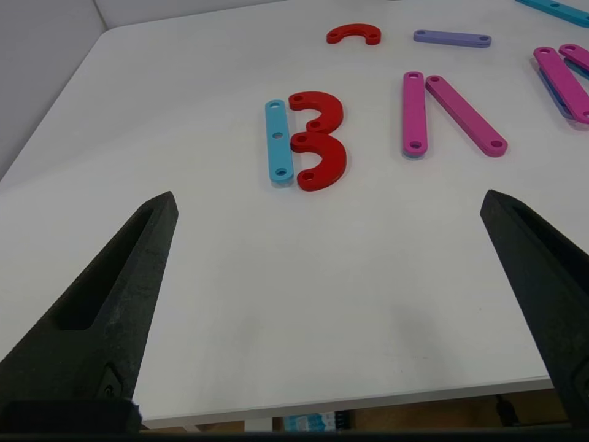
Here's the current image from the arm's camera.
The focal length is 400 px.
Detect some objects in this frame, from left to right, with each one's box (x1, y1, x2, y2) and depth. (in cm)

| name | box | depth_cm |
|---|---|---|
| light blue plastic strip | [265, 100, 293, 184] | 32.2 |
| red curved plastic piece | [288, 91, 344, 134] | 36.8 |
| red curved plastic piece | [291, 132, 347, 192] | 31.8 |
| red curved plastic piece | [326, 23, 382, 45] | 47.4 |
| pink plastic strip | [402, 72, 428, 158] | 32.4 |
| purple plastic strip | [414, 29, 492, 48] | 45.6 |
| pink plastic strip | [426, 76, 507, 157] | 31.9 |

